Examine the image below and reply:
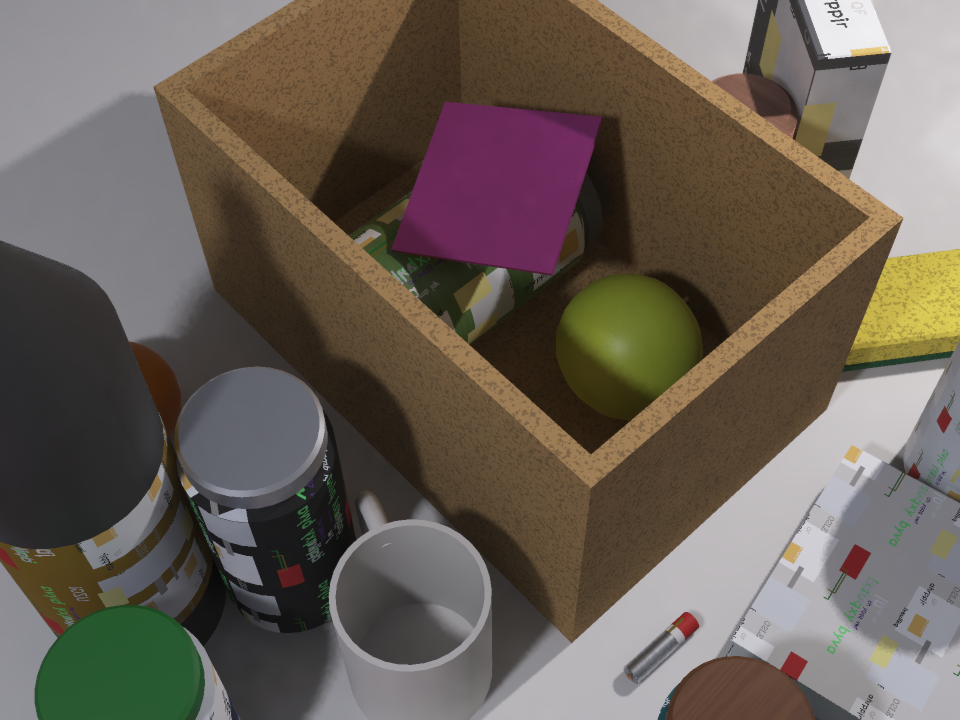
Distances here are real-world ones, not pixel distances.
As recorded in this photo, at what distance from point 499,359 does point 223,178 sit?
19.6 centimetres

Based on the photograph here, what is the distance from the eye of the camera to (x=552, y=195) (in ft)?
2.231

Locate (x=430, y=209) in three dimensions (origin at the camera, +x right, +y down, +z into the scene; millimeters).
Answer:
(-26, -78, 701)

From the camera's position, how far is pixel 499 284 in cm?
72.1

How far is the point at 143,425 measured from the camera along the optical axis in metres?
0.536

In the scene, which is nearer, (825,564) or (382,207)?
(825,564)

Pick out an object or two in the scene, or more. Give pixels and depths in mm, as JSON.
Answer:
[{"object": "jar", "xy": [266, 493], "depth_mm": 559}, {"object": "battery", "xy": [661, 647], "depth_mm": 668}]

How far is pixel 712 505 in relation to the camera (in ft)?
2.315

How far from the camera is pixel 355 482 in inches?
28.80

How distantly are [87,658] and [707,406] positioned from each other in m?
0.278

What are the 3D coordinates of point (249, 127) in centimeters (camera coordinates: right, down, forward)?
(-12.1, -12.3, 71.2)

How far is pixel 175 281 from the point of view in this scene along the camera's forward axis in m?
0.806

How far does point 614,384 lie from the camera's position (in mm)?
694

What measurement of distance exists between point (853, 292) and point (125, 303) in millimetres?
418

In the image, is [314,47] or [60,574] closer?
[60,574]

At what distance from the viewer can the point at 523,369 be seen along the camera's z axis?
0.766 metres

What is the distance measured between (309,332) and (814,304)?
26.1cm

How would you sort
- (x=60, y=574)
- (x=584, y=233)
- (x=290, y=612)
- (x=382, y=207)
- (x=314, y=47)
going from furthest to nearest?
(x=382, y=207)
(x=584, y=233)
(x=314, y=47)
(x=290, y=612)
(x=60, y=574)
